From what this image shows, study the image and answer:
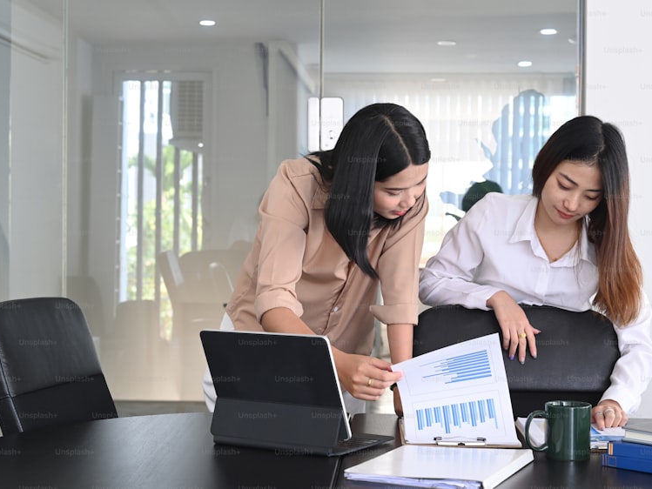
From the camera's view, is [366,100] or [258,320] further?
[366,100]

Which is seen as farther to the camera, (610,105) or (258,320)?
(610,105)

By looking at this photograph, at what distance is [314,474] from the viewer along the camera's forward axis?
156 centimetres

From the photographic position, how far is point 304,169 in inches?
86.0

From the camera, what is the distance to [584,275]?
236cm

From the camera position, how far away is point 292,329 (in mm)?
1982

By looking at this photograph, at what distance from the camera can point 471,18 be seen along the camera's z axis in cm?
384

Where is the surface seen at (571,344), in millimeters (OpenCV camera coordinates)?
(626, 254, 2200)

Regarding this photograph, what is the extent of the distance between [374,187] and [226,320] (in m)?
0.69

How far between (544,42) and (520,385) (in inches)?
83.5

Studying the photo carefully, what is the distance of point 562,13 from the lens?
3.83 meters

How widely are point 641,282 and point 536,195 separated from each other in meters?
0.38

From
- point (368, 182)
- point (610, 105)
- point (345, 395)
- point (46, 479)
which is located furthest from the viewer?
point (610, 105)

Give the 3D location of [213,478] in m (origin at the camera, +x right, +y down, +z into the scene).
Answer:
(-0.20, 0.41, 1.53)

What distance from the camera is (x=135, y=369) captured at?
3974 millimetres

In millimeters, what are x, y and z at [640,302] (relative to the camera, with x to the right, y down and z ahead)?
(799, 147, 2194)

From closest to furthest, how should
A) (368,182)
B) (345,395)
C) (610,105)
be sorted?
(368,182)
(345,395)
(610,105)

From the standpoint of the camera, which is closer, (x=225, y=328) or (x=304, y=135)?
(x=225, y=328)

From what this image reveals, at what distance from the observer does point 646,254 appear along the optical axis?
12.2ft

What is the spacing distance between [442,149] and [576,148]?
1679 millimetres

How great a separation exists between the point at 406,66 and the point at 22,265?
2.01 meters

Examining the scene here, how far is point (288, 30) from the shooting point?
389cm

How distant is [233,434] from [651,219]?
256cm
